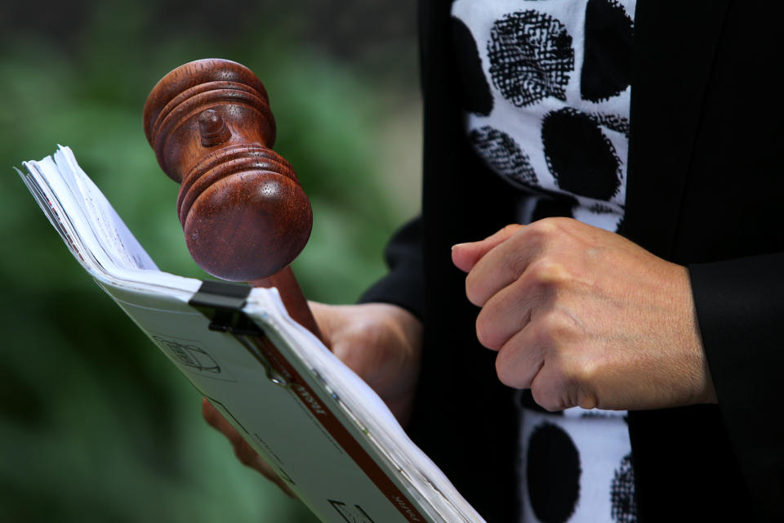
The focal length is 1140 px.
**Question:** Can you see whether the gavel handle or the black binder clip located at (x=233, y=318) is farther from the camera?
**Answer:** gavel handle

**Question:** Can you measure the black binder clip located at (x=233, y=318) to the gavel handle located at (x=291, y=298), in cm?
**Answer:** 13

